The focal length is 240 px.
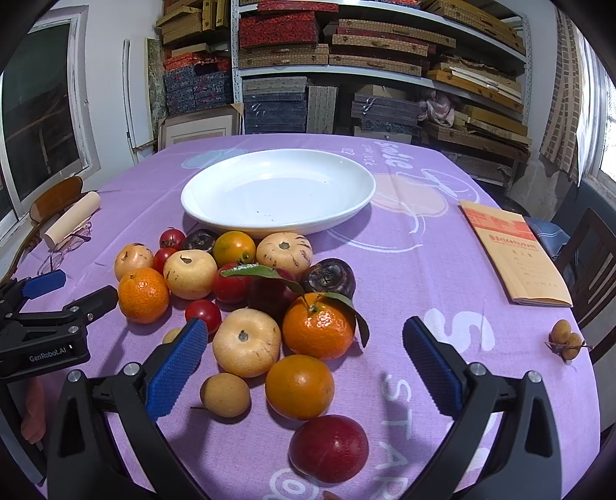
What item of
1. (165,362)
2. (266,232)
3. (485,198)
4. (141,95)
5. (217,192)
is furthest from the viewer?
(141,95)

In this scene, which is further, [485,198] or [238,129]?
[238,129]

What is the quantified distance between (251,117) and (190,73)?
0.613 meters

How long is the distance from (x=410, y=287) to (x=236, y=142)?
62.4 centimetres

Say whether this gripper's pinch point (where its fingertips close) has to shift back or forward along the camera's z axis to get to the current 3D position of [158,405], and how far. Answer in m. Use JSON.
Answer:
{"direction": "back", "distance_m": 0.074}

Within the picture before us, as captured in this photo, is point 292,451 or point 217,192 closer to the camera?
point 292,451

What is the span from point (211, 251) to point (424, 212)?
0.920ft

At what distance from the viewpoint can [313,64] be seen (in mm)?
1016

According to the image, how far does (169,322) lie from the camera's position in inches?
6.56

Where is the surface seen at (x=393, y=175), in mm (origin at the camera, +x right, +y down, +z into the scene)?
(169, -148, 410)

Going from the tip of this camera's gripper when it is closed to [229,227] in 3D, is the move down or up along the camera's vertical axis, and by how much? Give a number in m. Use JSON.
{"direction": "up", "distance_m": 0.060}

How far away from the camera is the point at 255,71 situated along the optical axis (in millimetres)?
1072

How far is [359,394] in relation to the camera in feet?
0.421

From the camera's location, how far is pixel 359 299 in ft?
0.623

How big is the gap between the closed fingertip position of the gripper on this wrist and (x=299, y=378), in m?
0.035

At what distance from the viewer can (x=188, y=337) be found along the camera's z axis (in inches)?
3.48

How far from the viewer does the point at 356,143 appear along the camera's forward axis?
0.605 m

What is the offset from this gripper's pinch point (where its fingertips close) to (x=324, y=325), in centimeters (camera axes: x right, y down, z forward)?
(1.0, 0.4, 0.0)

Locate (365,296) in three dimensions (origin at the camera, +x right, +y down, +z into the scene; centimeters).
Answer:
(5.1, 3.6, 19.2)

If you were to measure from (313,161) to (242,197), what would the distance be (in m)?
0.146

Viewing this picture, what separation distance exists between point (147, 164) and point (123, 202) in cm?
27.6

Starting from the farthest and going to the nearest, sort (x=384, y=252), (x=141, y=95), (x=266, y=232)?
(x=141, y=95)
(x=384, y=252)
(x=266, y=232)

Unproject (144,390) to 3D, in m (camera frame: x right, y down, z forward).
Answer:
(-0.052, 0.045, 0.054)

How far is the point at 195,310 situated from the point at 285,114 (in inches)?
55.33

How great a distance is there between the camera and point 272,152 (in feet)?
1.289

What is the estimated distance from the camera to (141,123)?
3.724ft

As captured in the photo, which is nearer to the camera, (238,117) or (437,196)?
(437,196)
